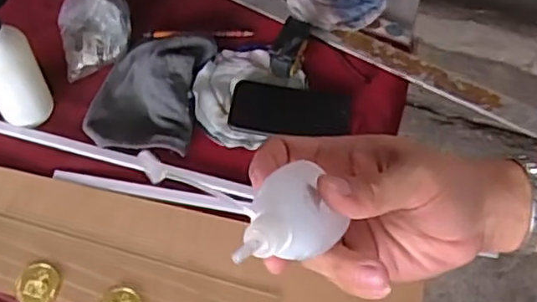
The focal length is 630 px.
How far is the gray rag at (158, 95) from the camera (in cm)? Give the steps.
Endpoints: (171, 35), (137, 151)
True span: about 16.2 cm
Span in pixels = sqrt((171 - 137)^2 + (151 - 35)^2) = 121 px
Depth = focal length * true span / span in pixels = 630 * 16.2 / 121 = 84.3 cm
